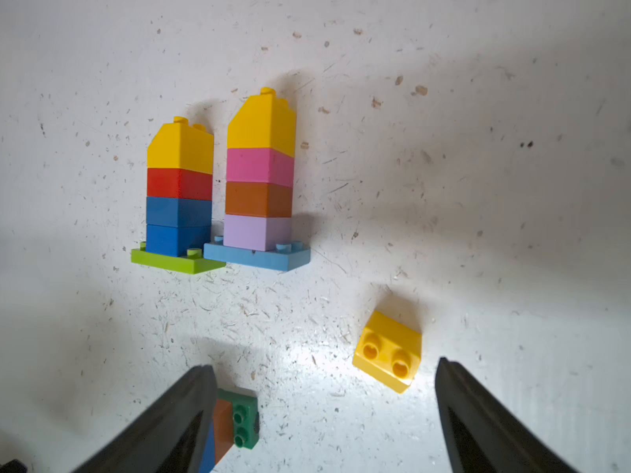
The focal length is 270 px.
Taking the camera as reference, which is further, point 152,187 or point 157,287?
point 157,287

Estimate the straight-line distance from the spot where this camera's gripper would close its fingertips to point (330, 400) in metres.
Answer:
0.104

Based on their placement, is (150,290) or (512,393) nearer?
(512,393)

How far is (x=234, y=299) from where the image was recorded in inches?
8.21

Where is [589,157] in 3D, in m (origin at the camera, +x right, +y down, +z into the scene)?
(0.135, -0.036, 0.127)

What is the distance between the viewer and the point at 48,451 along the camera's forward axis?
0.316 metres

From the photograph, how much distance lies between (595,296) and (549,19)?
0.434 ft

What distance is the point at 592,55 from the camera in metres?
0.125

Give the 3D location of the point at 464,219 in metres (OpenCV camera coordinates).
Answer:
(0.084, -0.009, 0.148)

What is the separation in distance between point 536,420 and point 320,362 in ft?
0.405

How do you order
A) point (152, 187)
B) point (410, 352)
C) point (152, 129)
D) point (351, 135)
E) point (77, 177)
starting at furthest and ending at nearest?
point (77, 177) → point (152, 129) → point (152, 187) → point (351, 135) → point (410, 352)

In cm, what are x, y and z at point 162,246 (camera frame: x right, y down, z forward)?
(-10.8, 0.6, 18.9)

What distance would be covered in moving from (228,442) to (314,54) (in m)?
0.265

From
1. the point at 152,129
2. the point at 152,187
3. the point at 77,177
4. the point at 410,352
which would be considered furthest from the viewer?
the point at 77,177

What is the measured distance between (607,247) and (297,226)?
16.5 centimetres

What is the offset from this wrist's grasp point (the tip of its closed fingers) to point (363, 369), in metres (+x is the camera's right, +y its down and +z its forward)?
(0.025, 0.022, 0.056)

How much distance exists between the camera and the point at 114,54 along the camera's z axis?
247 millimetres

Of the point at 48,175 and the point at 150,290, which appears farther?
the point at 48,175

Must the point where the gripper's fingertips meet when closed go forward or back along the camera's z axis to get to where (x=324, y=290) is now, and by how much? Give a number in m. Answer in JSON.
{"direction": "forward", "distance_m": 0.084}

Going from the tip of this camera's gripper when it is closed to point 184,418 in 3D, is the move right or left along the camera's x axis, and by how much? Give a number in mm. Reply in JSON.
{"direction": "left", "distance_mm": 44}

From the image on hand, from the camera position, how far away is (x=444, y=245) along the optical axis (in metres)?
0.152

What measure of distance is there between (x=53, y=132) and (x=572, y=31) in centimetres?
43.9

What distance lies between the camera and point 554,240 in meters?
0.134

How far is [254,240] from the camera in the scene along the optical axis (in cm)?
16.0

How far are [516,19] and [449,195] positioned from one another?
3.57 inches

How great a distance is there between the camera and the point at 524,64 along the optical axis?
135mm

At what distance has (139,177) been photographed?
241 mm
